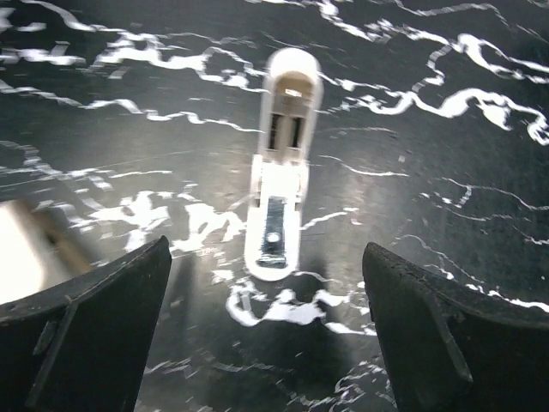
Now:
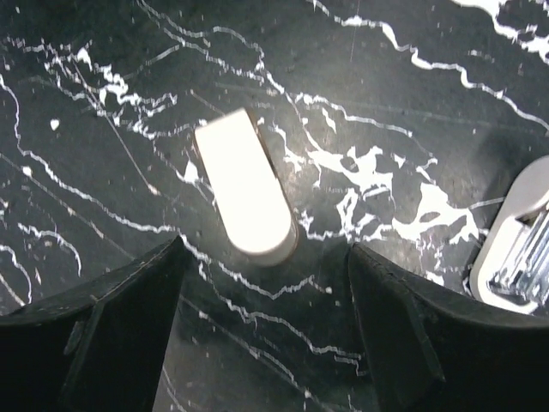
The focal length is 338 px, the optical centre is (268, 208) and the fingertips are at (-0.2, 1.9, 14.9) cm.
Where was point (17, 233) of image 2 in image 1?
out of view
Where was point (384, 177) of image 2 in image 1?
[158, 210]
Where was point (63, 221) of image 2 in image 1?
out of view
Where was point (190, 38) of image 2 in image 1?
out of view
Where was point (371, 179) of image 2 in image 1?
[149, 216]
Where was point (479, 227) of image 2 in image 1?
[243, 221]
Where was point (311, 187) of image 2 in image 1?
[98, 240]
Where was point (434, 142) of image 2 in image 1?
[187, 171]
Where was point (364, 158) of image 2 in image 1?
[136, 202]
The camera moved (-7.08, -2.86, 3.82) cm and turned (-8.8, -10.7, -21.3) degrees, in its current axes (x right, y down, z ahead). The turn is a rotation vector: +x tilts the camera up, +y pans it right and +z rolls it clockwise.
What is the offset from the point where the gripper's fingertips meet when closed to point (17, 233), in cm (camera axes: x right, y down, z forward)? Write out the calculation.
Same point in image 1: out of view, so can't triangulate
Estimated depth ≈ 16.3 cm
Right of the camera ≈ -12.3 cm
Down from the camera ≈ 1.2 cm
Offset = (right, down, depth) − fingertips = (-12.3, 1.2, 16.3) − (-0.2, 1.9, 14.9) = (-12.1, -0.7, 1.4) cm
Would closing now pinch that exact spot? no
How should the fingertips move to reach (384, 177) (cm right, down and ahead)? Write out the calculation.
Same point in image 1: (158, 210)
Lens distortion: small
Corrected for the turn = (158, 210) rotated by (8.8, 10.7, 21.3) degrees = (238, 132)
Parallax in x = 238 − 384 = -146 px
Pixels from centre = 238 − 268 = -30 px
Depth = (focal length × move right − pixels from centre × move ahead) ÷ parallax = (338 × (-7.08) − (-30) × 3.82) ÷ (-146) = (-2393.04 − (-114.6)) ÷ (-146) = -2278.44 ÷ (-146) = 15.6 cm
Right of the camera = (x − centre x) × depth ÷ focal length = (384 − 268) × 15.6 ÷ 338 = 5.4 cm
Down from the camera = (y − centre y) × depth ÷ focal length = (177 − 208) × 15.6 ÷ 338 = -1.4 cm
Offset = (right, down, depth) − fingertips = (5.4, -1.4, 15.6) − (-0.2, 1.9, 14.9) = (5.6, -3.3, 0.7) cm
Would closing now pinch that exact spot? no
